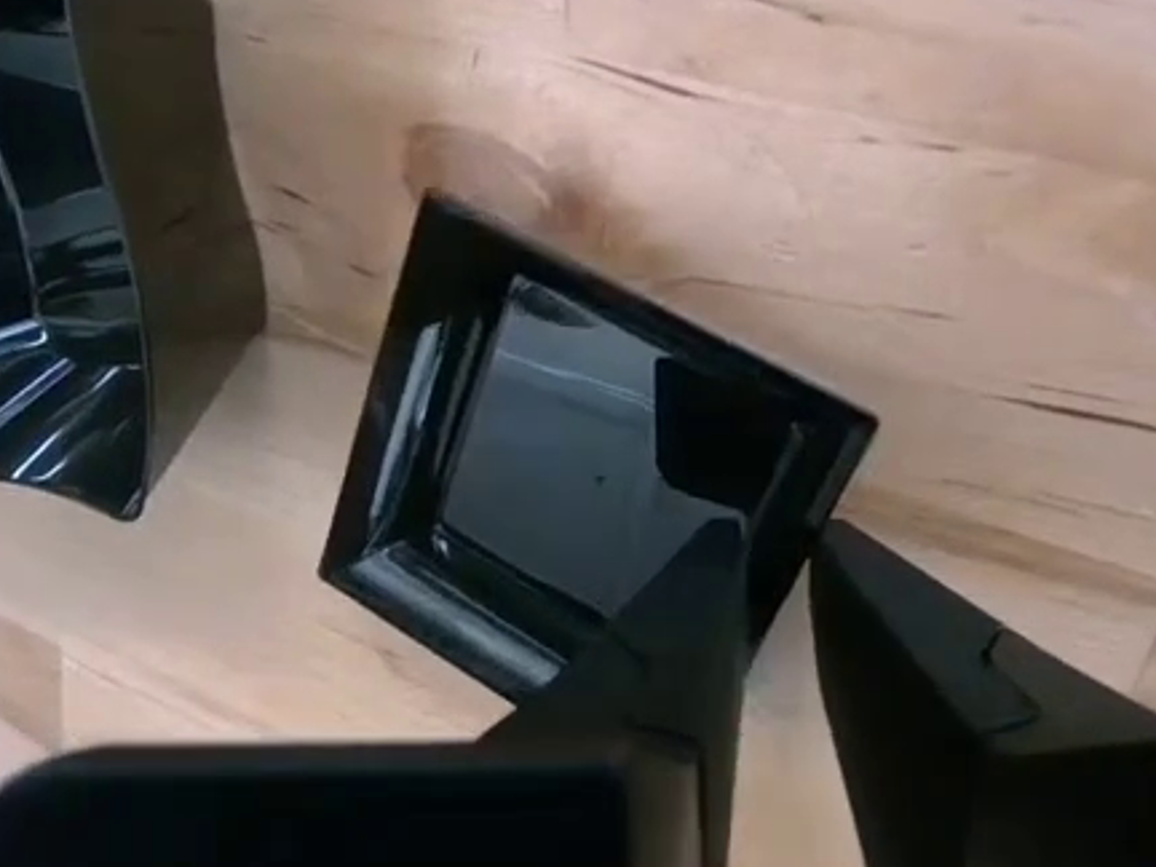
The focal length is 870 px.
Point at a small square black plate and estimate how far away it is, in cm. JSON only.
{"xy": [576, 429], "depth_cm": 12.1}
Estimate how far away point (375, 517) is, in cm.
12.8
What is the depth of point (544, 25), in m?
0.115
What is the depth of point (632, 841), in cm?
3.6
